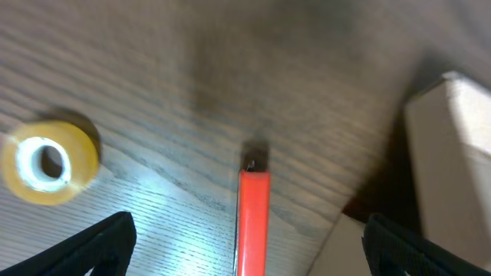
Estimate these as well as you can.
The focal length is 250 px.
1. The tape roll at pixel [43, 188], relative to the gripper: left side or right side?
left
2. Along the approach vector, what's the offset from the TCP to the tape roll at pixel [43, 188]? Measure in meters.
0.065
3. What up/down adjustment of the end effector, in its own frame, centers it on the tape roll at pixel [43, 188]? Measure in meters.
down: 0.033
